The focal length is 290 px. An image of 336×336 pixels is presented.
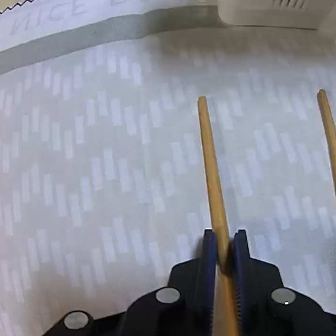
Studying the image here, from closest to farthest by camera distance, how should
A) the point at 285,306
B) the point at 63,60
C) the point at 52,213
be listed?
the point at 285,306 < the point at 52,213 < the point at 63,60

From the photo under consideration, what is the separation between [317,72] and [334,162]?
0.06 meters

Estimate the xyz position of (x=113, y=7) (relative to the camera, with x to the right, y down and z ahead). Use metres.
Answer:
(-0.041, -0.106, 0.174)

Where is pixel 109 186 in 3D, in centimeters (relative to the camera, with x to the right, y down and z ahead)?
(-2.8, 0.9, 13.8)

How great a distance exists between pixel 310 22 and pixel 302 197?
11.0 cm

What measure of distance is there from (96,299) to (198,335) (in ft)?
0.24

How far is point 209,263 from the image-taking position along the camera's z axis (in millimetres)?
97

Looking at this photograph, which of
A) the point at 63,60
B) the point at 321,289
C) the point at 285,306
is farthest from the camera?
the point at 63,60

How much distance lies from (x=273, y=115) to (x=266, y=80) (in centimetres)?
2.2

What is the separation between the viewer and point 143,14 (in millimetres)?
170

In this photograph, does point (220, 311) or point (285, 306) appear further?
point (220, 311)

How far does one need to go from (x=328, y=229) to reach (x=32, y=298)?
0.493 feet

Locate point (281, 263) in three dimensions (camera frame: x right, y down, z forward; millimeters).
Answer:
(50, 44, 120)

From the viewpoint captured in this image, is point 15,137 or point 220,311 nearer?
point 220,311

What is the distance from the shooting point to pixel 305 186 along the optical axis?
5.10 inches

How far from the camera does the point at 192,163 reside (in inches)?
5.42

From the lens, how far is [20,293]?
126 mm

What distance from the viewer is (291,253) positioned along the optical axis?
0.12m

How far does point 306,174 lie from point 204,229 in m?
0.06

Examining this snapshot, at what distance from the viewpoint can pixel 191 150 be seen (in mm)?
140

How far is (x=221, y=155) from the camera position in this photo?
0.14m

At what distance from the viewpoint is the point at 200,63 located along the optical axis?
15.4 centimetres

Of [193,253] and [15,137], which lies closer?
[193,253]
